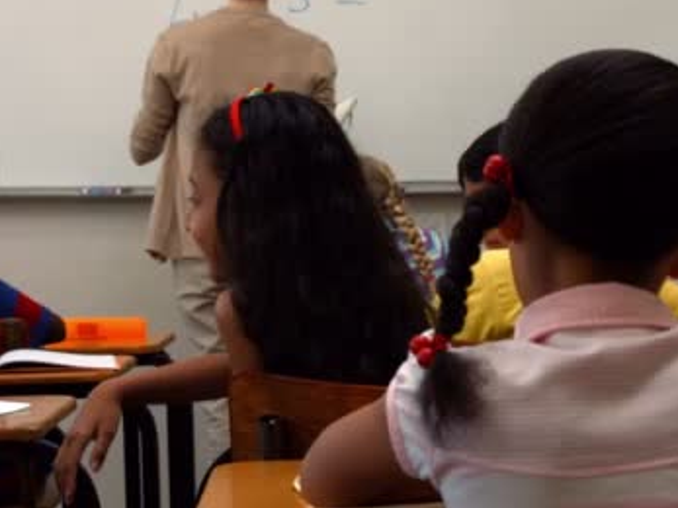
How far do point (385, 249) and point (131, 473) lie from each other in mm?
1399

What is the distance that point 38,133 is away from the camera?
4.50 metres

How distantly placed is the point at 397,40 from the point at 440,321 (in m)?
3.26

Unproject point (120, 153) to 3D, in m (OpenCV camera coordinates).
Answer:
(-0.64, -0.29, 4.49)

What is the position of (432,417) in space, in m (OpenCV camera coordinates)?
(0.07, 0.13, 1.22)

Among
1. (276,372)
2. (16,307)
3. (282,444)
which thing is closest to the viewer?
(282,444)

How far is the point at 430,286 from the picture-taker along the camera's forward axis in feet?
9.72

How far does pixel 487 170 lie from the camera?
4.20 feet

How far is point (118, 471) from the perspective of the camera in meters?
4.68

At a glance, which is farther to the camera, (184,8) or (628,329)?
(184,8)

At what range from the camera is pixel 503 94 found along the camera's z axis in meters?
4.53

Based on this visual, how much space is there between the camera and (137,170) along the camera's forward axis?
4493 mm

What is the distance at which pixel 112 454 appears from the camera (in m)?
4.71

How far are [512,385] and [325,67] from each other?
9.45 ft

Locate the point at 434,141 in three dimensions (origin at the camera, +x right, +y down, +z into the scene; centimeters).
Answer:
(28, -33, 451)

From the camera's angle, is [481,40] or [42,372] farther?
[481,40]

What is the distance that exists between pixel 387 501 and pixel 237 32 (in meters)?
2.75

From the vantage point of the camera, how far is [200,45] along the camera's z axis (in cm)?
397

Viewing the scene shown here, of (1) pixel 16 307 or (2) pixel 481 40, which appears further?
(2) pixel 481 40

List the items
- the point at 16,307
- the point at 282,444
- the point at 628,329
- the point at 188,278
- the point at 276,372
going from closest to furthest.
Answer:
the point at 628,329, the point at 282,444, the point at 276,372, the point at 16,307, the point at 188,278

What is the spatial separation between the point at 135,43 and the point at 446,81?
92cm

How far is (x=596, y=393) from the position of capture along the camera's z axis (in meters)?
1.19

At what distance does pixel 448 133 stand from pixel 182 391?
2.50 meters
